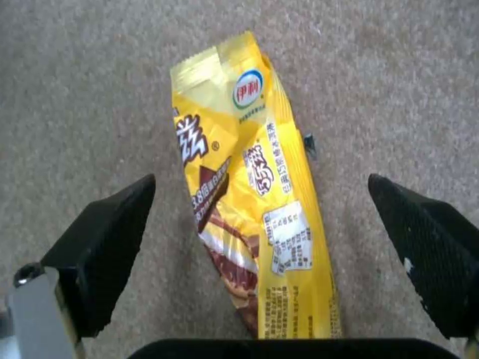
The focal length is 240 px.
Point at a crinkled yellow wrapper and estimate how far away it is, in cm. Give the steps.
Position in the image: (249, 200)
Edges: (191, 203), (312, 180)
Span in the image = sqrt((312 - 191)^2 + (203 - 180)^2) = 123 px
Physical span ≈ 7.2 cm
Distance from the camera = focal length * physical span / span in the image = 240 * 7.2 / 123 = 14.0 cm
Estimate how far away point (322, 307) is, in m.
0.129
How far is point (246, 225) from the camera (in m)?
0.144
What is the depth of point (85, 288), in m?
0.069
